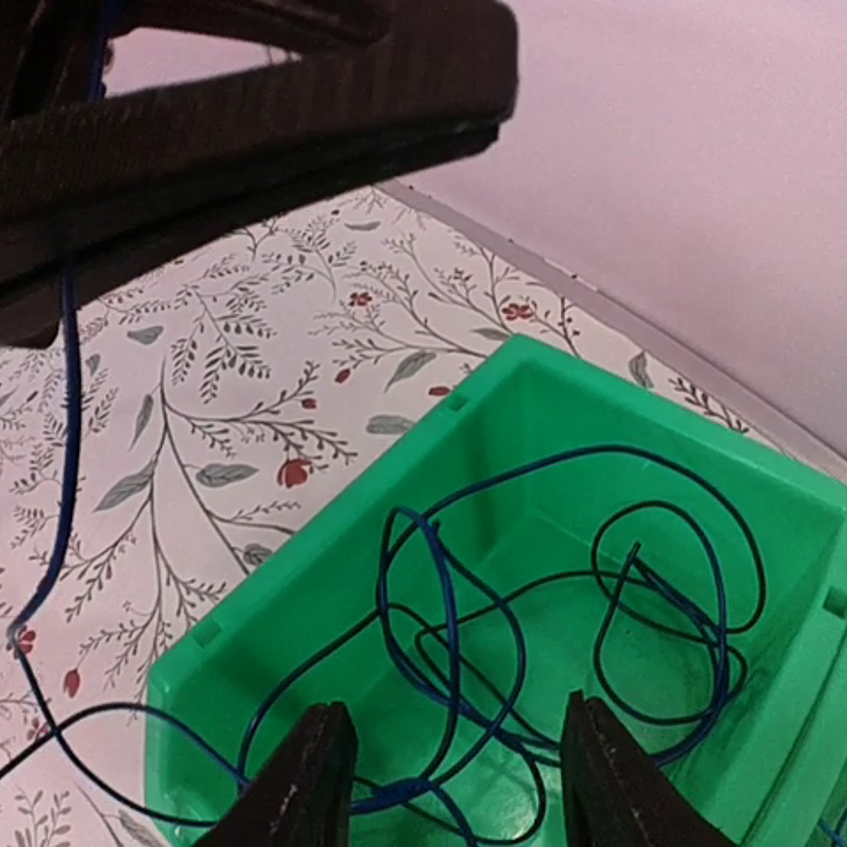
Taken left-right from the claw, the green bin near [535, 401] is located 26 mm right.
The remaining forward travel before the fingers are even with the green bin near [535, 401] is 103 mm.
